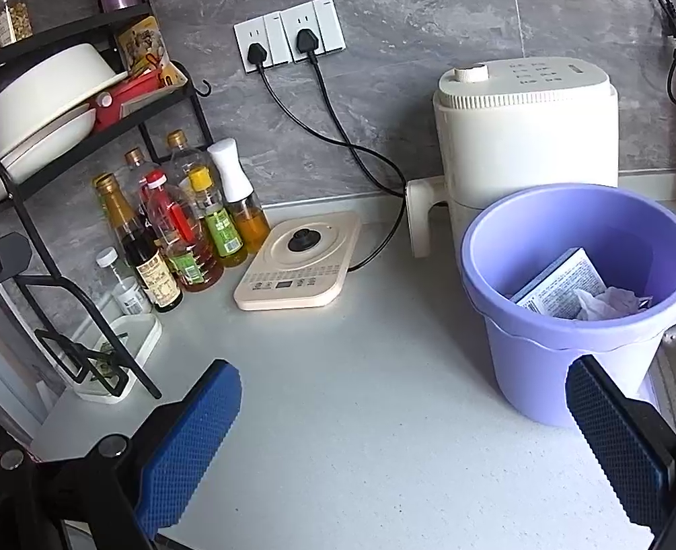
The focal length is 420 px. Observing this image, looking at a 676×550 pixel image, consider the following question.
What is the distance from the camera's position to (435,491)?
0.33m

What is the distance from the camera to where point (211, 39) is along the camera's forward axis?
598 mm

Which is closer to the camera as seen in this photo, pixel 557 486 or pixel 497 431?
pixel 557 486

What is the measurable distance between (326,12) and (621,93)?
1.510ft

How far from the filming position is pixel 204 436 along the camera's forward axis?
0.09 m

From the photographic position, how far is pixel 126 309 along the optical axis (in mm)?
668

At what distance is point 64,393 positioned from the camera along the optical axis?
57.7cm

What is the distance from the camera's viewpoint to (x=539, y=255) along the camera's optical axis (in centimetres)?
38.2

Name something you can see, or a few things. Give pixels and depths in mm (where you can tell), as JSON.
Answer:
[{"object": "purple bucket", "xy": [577, 319]}, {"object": "speckled counter", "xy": [375, 427], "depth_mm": 401}, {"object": "printed carton", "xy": [564, 282], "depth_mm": 314}, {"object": "crumpled tissue", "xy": [607, 302], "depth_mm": 297}]

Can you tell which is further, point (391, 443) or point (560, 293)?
point (391, 443)

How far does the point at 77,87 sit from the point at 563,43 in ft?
2.09

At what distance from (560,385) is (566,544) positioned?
139 mm

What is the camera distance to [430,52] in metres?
0.52

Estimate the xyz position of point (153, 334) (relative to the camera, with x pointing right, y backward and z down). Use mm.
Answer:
(-300, -620, 100)

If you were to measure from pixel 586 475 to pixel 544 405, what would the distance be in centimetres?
7.9

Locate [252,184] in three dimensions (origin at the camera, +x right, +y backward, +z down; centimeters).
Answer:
(-16.5, -76.4, -16.9)

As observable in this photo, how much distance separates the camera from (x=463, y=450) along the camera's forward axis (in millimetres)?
348
